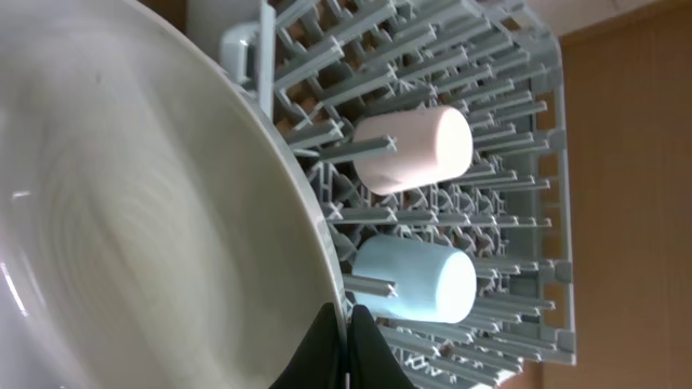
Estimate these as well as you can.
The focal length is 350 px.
pixel (138, 312) depth (from camera):
13.8 cm.
pixel (644, 336) or pixel (484, 344) farther away:
Pixel (644, 336).
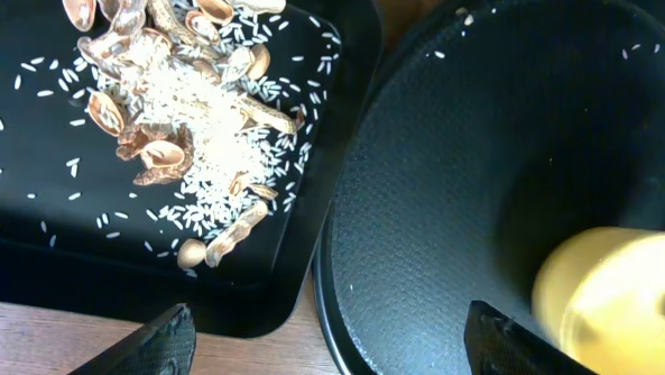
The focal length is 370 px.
pixel (269, 159) depth (from camera):
21.5 cm.
pixel (334, 222) or pixel (144, 184) farther away:
Pixel (334, 222).
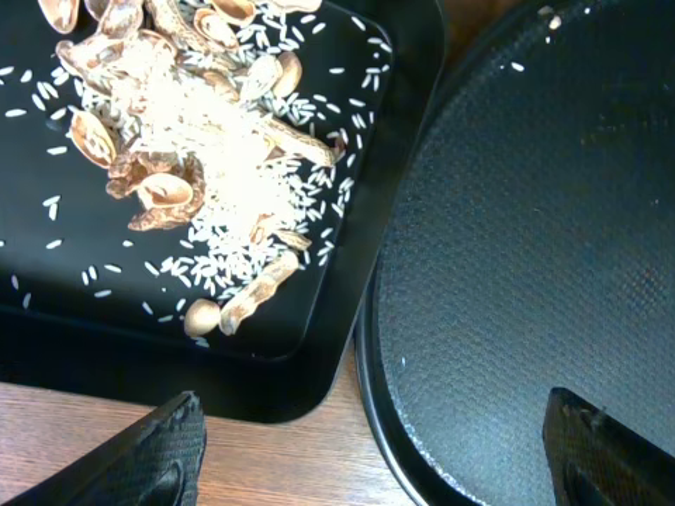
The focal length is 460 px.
pixel (558, 423) depth (from camera):
8.4 cm.
pixel (494, 186) or pixel (629, 392) farther away:
Pixel (629, 392).
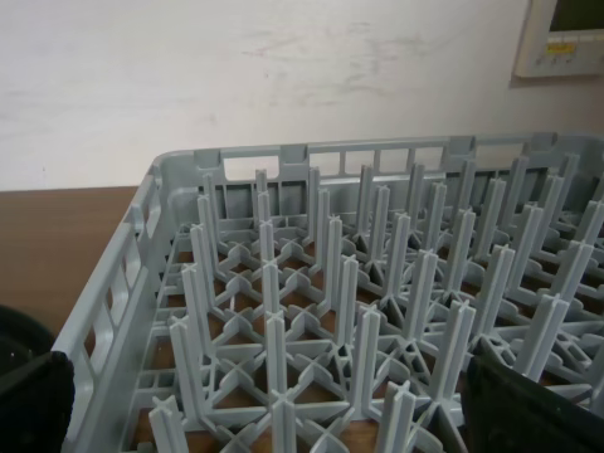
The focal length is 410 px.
pixel (33, 39) depth (from camera):
50.2 cm.
pixel (466, 317) or pixel (522, 97) farther away:
Pixel (522, 97).
